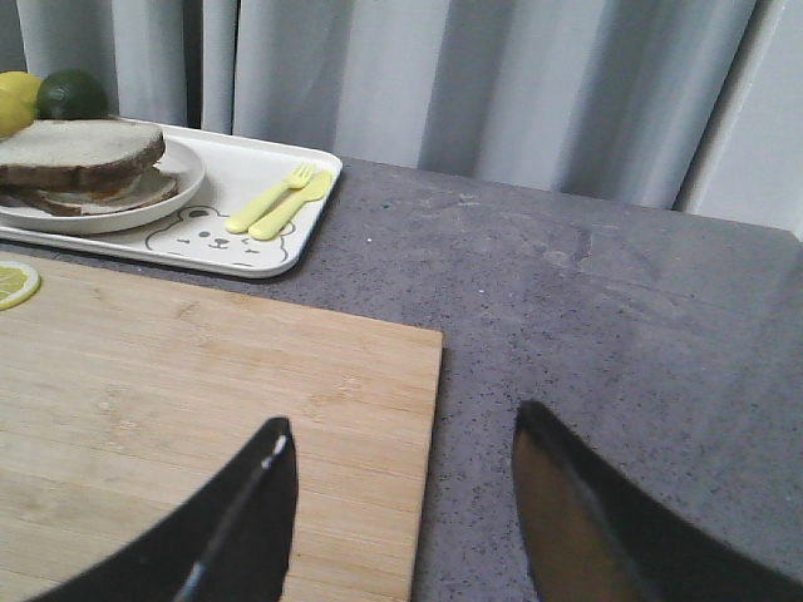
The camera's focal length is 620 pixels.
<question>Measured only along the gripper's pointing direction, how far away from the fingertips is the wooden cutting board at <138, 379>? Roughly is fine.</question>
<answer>about 22 cm</answer>
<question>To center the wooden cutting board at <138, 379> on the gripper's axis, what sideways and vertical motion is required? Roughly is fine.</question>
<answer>15 cm to the left, 10 cm down</answer>
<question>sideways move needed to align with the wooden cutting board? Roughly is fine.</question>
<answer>15 cm to the left</answer>
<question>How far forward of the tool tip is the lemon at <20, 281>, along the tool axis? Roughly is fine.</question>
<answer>about 29 cm</answer>
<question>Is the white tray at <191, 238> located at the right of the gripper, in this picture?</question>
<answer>no</answer>
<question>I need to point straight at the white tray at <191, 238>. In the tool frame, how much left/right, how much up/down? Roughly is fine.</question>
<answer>18 cm to the left, 7 cm down</answer>
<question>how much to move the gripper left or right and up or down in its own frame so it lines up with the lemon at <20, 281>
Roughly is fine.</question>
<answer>25 cm to the left, 7 cm down</answer>
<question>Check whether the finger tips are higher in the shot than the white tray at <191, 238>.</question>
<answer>no</answer>
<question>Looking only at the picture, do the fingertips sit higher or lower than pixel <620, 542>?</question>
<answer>higher</answer>
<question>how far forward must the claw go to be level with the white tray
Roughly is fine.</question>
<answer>about 40 cm</answer>
